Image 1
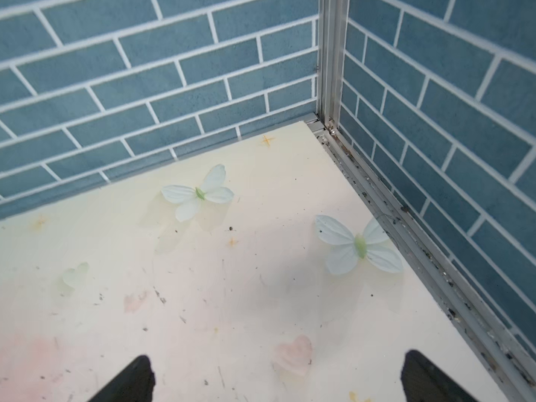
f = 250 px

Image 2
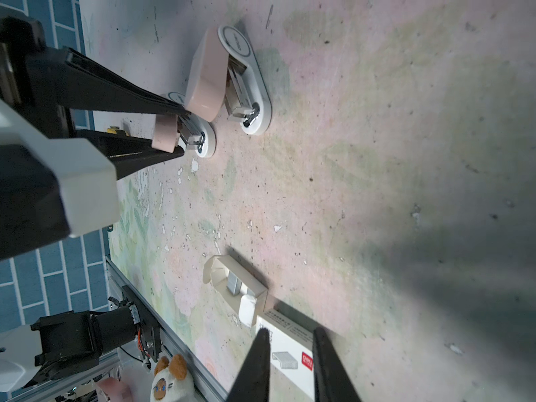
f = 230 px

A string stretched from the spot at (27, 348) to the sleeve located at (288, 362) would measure 0.38 m.
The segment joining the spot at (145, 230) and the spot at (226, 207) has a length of 0.25 m.
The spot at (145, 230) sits 0.39 m from the camera.
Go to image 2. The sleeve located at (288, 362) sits 0.14 m from the camera.
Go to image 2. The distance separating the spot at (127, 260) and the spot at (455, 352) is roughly 0.56 m.
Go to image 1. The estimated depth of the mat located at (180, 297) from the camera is 0.29 m.
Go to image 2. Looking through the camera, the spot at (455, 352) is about 0.09 m away.
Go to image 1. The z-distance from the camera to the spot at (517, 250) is 0.23 m.
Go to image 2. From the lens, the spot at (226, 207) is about 0.21 m away.
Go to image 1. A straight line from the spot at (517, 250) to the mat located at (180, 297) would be 0.35 m long.
